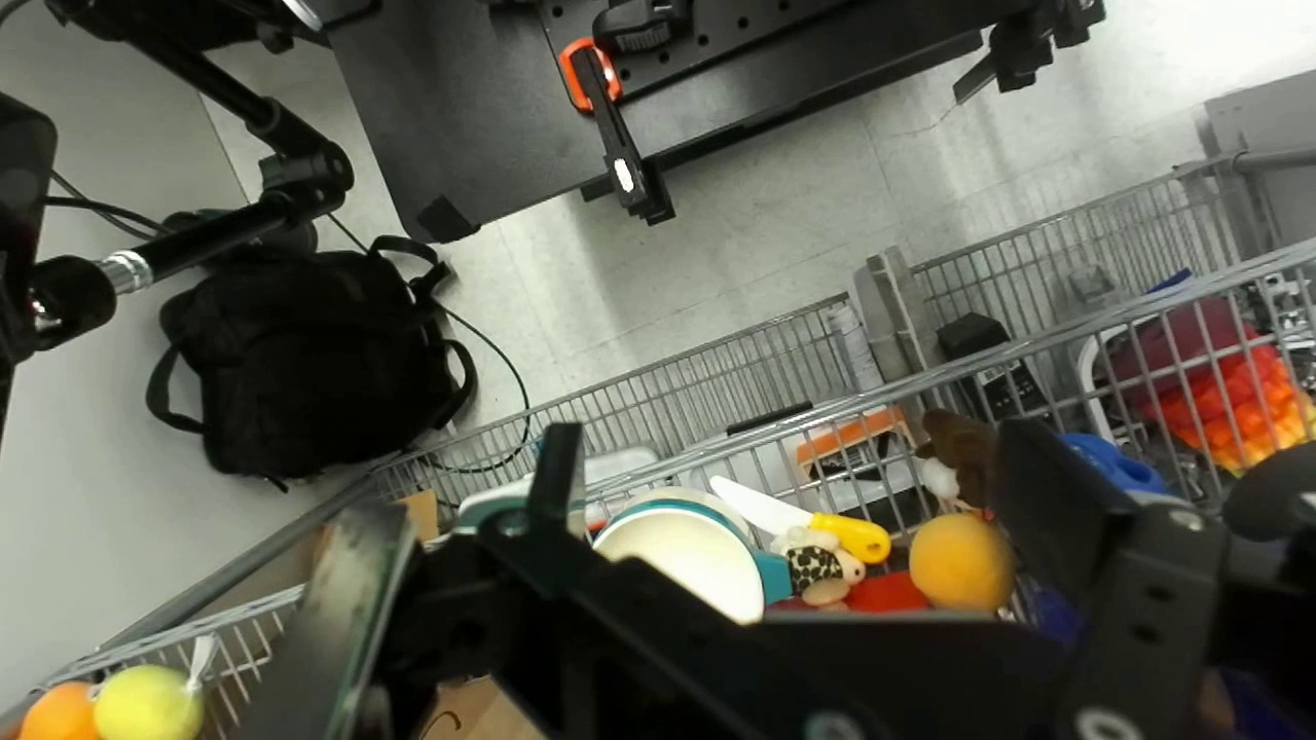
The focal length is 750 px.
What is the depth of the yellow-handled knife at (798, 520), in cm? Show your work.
Real size ≈ 12.0 cm
Opposite edges: (721, 497), (889, 549)
Size in the image = √((889 − 721)² + (549 − 497)²) = 176 px
Distance from the camera = focal length × real size / size in the image = 750 × 12.0 / 176 = 51.1 cm
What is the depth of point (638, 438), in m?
1.225
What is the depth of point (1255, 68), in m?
1.072
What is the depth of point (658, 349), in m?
1.266
